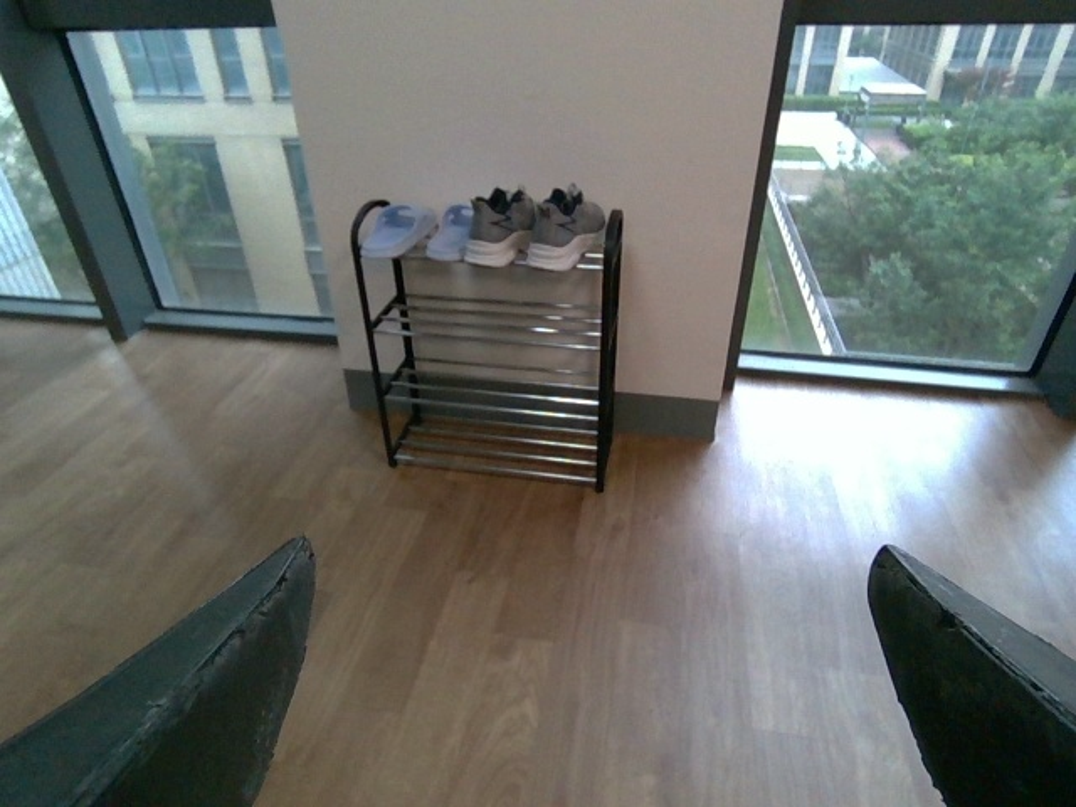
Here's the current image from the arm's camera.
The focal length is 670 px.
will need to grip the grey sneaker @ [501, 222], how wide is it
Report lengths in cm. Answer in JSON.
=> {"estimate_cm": 9.6}
